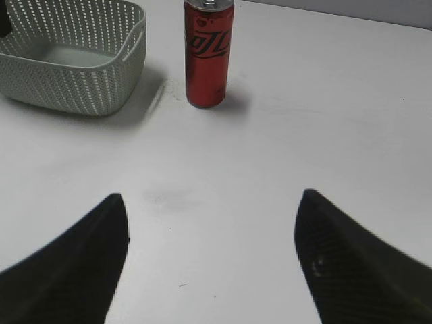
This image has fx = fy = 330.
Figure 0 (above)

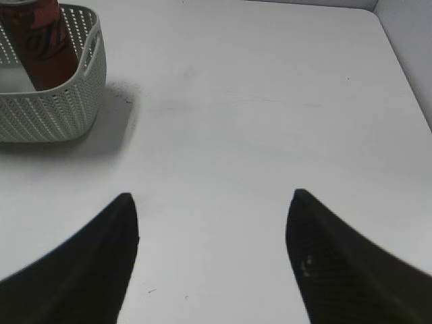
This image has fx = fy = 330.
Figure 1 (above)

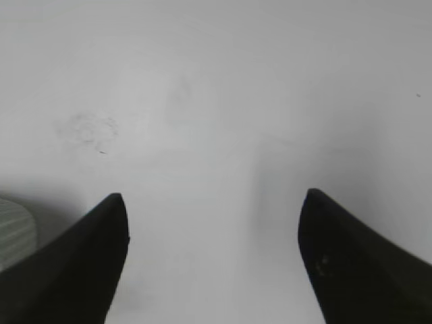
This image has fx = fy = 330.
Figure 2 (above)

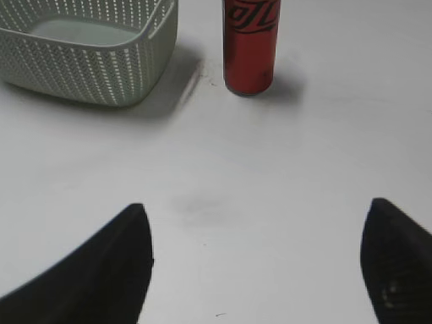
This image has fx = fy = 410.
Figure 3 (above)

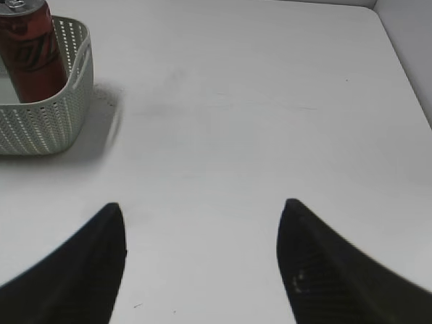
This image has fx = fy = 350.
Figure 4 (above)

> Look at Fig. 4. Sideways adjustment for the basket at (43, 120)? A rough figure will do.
left 142 mm
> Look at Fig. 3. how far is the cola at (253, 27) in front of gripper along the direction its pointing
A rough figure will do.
about 292 mm
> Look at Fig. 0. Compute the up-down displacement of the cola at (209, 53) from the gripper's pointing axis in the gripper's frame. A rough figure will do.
up 17 mm
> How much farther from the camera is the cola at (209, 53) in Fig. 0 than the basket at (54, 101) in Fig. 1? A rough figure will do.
72 mm
